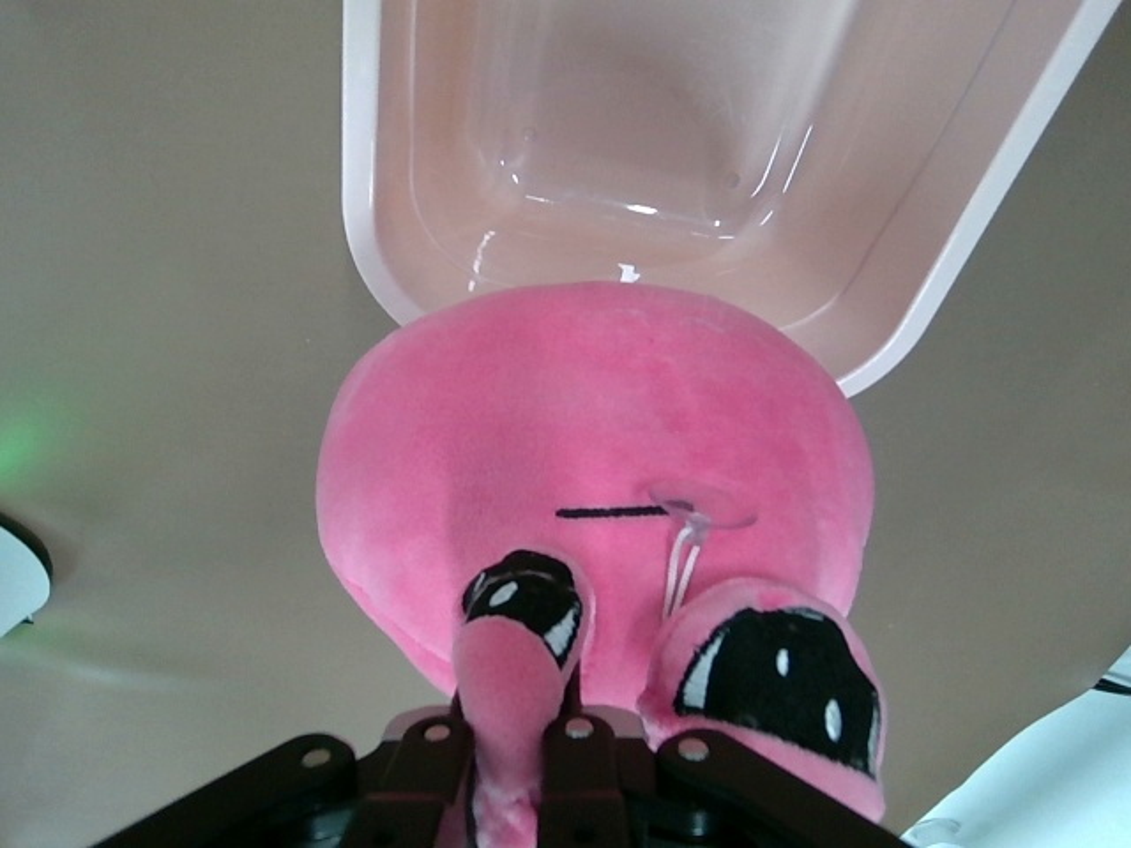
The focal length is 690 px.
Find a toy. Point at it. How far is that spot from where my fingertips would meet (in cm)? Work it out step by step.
Where the fingertips would meet: at (524, 675), depth ≈ 16.4 cm
Toy: at (610, 477), depth ≈ 17.8 cm
Forward = object depth − fingertip depth = 17.8 − 16.4 = 1.4 cm
Right of the fingertips ≈ 2.1 cm
Down from the fingertips ≈ -4.7 cm
Total distance = √(forward² + right² + down²) = √(1.4² + 2.1² + (-4.7)²) = 5.3 cm
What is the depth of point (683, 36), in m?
0.340
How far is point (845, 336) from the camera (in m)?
0.295
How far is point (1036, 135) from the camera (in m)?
0.228
